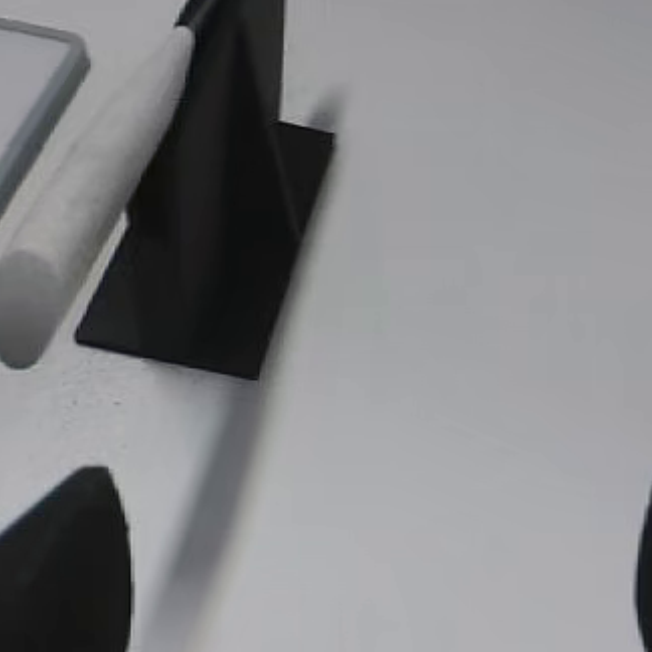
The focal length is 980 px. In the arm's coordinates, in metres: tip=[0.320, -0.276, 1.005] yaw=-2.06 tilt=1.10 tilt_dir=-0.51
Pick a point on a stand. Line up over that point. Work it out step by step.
Stand: at (222, 192)
Where the gripper would land: below the picture
Offset right in the picture ≈ -0.057 m
Offset up in the picture ≈ 0.238 m
Picture right, in the arm's axes = (cos(yaw), sin(yaw)) = (cos(-2.06), sin(-2.06)) = (-0.470, -0.883)
Picture up, in the arm's axes = (-sin(yaw), cos(yaw)) = (0.883, -0.470)
Move = offset right × picture right + offset up × picture up = -0.057 × (-0.470, -0.883) + 0.238 × (0.883, -0.470) = (0.237, -0.062) m
New position = tip + move = (0.320, -0.276) + (0.237, -0.062) = (0.557, -0.338) m
Length of the move = √(0.237² + (-0.062)²) = 0.245 m
Lined up before moving (within 0.02 m)? 0.245 ≥ 0.02, so no
